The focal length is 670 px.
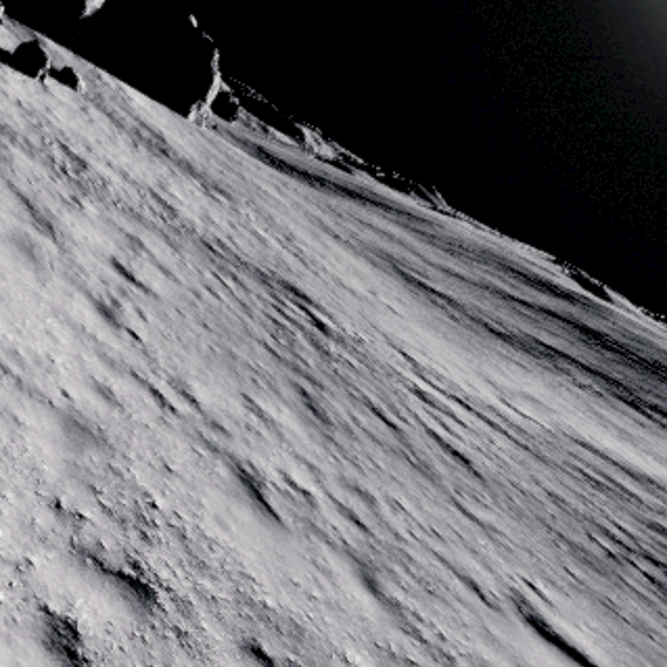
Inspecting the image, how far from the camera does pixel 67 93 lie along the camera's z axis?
92.0 feet

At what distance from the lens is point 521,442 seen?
21.6 metres

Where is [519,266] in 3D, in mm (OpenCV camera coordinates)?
(19710, -7190, 79575)

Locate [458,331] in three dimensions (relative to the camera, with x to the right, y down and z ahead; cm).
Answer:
(589, -2, 3494)

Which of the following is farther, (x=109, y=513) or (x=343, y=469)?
(x=343, y=469)

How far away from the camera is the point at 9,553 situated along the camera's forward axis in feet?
16.5

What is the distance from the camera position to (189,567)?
6.46 m

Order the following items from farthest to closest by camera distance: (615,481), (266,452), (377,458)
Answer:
(615,481), (377,458), (266,452)

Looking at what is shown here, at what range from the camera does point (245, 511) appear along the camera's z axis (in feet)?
26.7

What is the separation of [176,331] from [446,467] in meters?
6.75

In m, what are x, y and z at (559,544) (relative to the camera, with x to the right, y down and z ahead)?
(4.59, 4.47, 14.94)

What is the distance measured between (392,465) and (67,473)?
772 cm

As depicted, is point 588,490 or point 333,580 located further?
point 588,490

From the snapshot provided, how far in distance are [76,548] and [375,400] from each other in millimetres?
11290

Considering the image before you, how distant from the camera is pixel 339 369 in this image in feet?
56.0

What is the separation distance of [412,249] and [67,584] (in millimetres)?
52543

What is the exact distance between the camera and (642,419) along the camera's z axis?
37.7 metres

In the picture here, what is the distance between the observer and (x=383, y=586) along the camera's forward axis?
28.9 feet

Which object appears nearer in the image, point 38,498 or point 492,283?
point 38,498

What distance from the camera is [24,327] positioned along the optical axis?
837cm

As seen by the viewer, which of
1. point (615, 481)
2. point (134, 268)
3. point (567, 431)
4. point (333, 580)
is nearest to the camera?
point (333, 580)

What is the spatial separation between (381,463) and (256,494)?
4.55 metres

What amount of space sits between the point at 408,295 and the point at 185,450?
2912 centimetres
